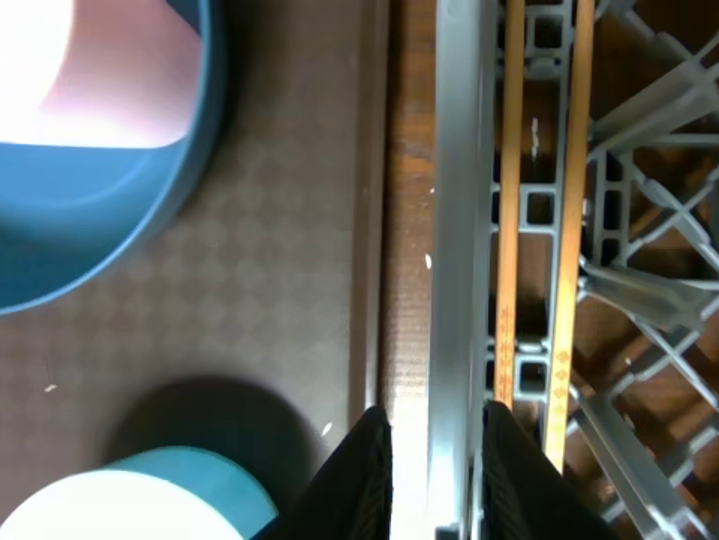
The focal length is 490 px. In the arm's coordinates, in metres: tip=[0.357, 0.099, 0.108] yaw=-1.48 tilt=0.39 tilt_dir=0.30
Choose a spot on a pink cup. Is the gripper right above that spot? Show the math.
Pink cup: pixel (75, 69)
Spot straight below the gripper: (450, 333)
Gap right in the image ≈ -0.100 m
Gap up in the image ≈ 0.087 m
Image right, in the arm's axes = (cos(yaw), sin(yaw)) = (cos(-1.48), sin(-1.48)) = (0.091, -0.996)
Image up, in the arm's axes = (-sin(yaw), cos(yaw)) = (0.996, 0.091)
Move = gap right × image right + gap up × image up = -0.100 × (0.091, -0.996) + 0.087 × (0.996, 0.091) = (0.078, 0.108) m
Goal = tip + move = (0.357, 0.099) + (0.078, 0.108) = (0.435, 0.207) m
Distance to move = √(0.078² + 0.108²) = 0.133 m
Lined up (within 0.02 m)? 0.133 ≥ 0.02, so no
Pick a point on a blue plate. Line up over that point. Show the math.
Blue plate: pixel (56, 207)
Spot straight below the gripper: (450, 333)
Gap right in the image ≈ -0.185 m
Gap up in the image ≈ 0.056 m
Image right, in the arm's axes = (cos(yaw), sin(yaw)) = (cos(-1.48), sin(-1.48)) = (0.091, -0.996)
Image up, in the arm's axes = (-sin(yaw), cos(yaw)) = (0.996, 0.091)
Move = gap right × image right + gap up × image up = -0.185 × (0.091, -0.996) + 0.056 × (0.996, 0.091) = (0.039, 0.189) m
Goal = tip + move = (0.357, 0.099) + (0.039, 0.189) = (0.396, 0.288) m
Distance to move = √(0.039² + 0.189²) = 0.193 m
Lined up before moving (within 0.02 m)? 0.193 ≥ 0.02, so no
